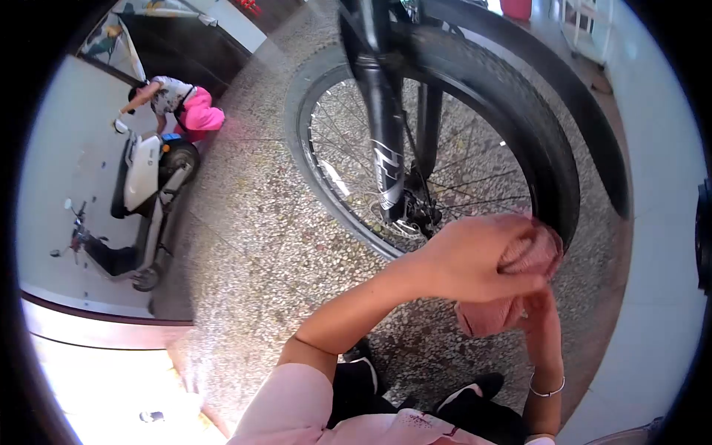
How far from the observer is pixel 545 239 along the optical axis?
0.156m

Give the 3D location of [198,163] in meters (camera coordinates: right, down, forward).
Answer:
(-1.344, -0.584, 1.409)

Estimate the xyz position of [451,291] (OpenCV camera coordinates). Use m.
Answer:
(0.072, 0.046, 0.177)

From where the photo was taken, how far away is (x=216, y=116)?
140.2 centimetres

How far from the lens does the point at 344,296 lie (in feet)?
0.846

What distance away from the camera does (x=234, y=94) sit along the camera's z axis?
154.6 centimetres

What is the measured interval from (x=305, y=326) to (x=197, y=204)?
1615mm

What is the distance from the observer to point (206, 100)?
1.250 m

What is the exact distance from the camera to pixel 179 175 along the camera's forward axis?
4.413 feet

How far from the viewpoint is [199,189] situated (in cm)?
135.4

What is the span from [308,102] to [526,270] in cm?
40.0

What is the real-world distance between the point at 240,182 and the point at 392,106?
122.8 cm

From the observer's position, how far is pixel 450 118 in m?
0.716

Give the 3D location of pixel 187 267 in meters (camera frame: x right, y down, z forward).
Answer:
(-1.225, 0.211, 1.212)

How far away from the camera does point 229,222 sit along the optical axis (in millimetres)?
1100

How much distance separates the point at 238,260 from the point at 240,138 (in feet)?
2.764

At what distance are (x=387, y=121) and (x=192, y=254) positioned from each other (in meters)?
1.626
